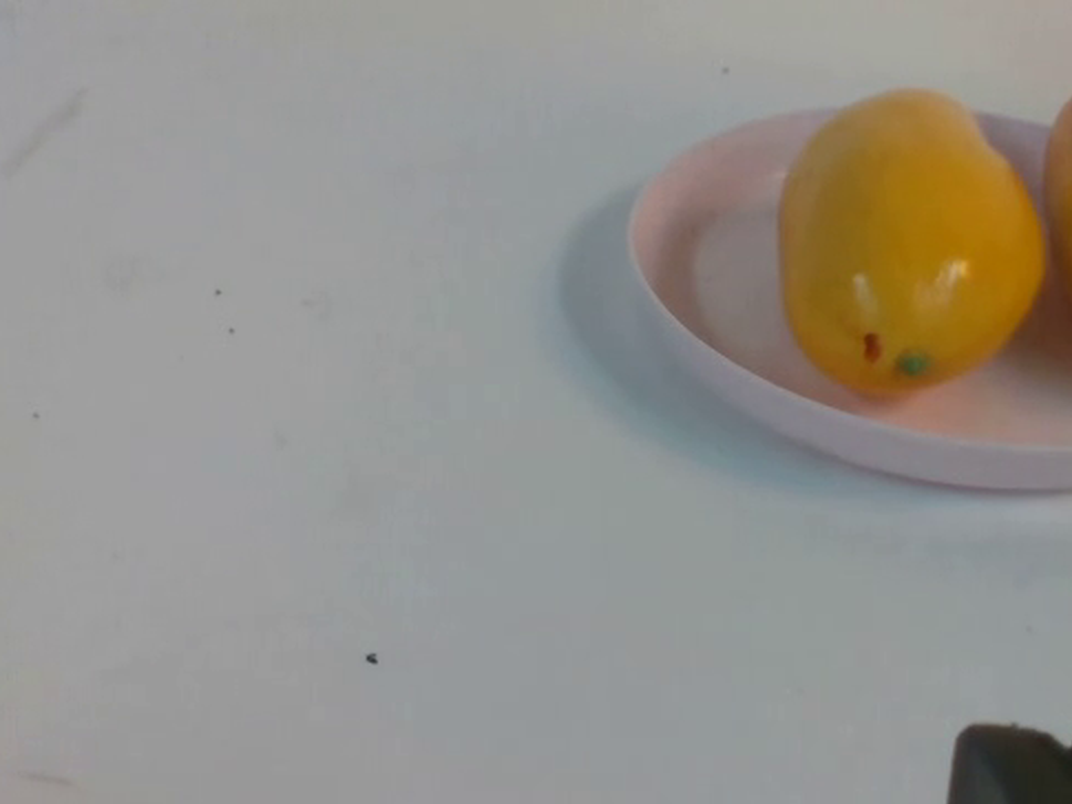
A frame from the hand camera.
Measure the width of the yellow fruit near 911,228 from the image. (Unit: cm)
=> 6.3 cm
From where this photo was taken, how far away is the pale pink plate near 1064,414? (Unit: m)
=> 0.348 m
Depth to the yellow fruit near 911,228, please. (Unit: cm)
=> 31.5 cm
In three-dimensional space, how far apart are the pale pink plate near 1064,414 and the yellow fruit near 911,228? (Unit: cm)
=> 7.1 cm
